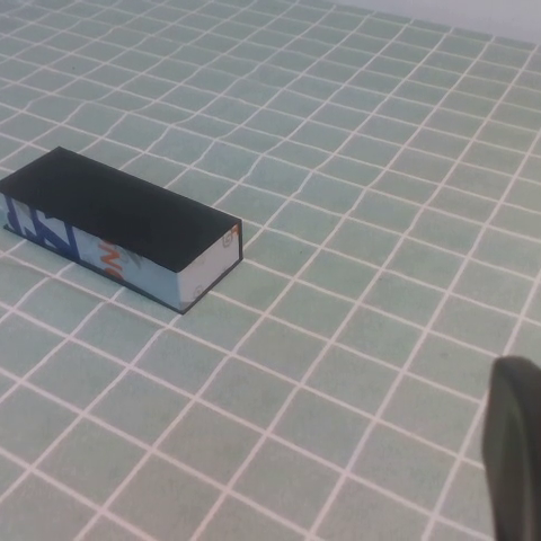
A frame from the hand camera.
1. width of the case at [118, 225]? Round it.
0.08 m
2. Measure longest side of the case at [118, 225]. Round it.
0.18 m
